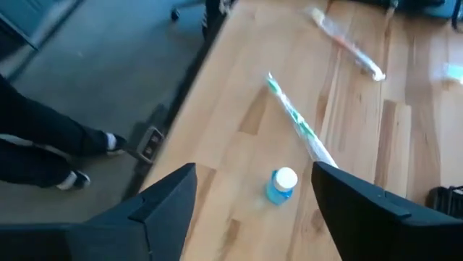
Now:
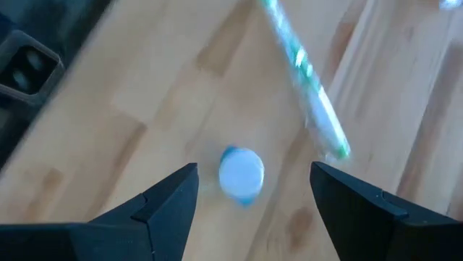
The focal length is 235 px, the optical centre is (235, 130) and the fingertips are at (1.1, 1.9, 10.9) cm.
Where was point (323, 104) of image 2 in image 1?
[318, 145]
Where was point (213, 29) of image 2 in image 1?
[246, 109]
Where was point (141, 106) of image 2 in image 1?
[211, 158]
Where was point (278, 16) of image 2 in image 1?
[283, 97]
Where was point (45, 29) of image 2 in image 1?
[156, 122]
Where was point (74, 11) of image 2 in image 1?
[166, 107]
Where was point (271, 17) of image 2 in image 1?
[279, 98]
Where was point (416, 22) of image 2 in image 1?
[361, 90]
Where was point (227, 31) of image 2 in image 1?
[254, 109]
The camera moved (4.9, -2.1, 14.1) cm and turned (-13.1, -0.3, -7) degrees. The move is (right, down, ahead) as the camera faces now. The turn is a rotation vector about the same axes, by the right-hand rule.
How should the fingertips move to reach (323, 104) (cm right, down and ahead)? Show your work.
In image 1: (318, 145)
Lens distortion: small
With the camera's turn undone = (318, 145) rotated by (13.1, 0.3, 7) degrees = (321, 101)
Disparity in y = 101 − 104 = -3 px, too small to triangulate
Estimated depth ≈ 20.4 cm
Right of the camera = (x − centre x) × depth ÷ focal length = (323 − 235) × 20.4 ÷ 235 = 7.6 cm
Down from the camera = (y − centre y) × depth ÷ focal length = (104 − 130) × 20.4 ÷ 235 = -2.3 cm
From the fingertips = (right, down, depth) − fingertips = (7.6, -2.3, 20.4) − (1.1, 1.9, 10.9) = (6.5, -4.2, 9.5) cm
Is that point where the fingertips would close? no
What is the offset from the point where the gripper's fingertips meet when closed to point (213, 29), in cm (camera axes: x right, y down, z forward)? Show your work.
In image 1: (246, 109)
Lens distortion: small
With the camera's turn undone = (246, 109) rotated by (13.1, 0.3, 7) degrees = (254, 55)
Disparity in x = 254 − 213 = 41 px
Pixels from centre = 254 − 235 = 19 px
Depth = (focal length × move right − pixels from centre × move ahead) ÷ disparity = (235 × 4.9 − 19 × 14.1) ÷ 41 = (1151.5 − 267.9) ÷ 41 = 883.6 ÷ 41 = 21.6 cm
Right of the camera = (x − centre x) × depth ÷ focal length = (213 − 235) × 21.6 ÷ 235 = -2.0 cm
Down from the camera = (y − centre y) × depth ÷ focal length = (29 − 130) × 21.6 ÷ 235 = -9.3 cm
From the fingertips = (right, down, depth) − fingertips = (-2.0, -9.3, 21.6) − (1.1, 1.9, 10.9) = (-3.1, -11.2, 10.7) cm
Is that point where the fingertips would close? no
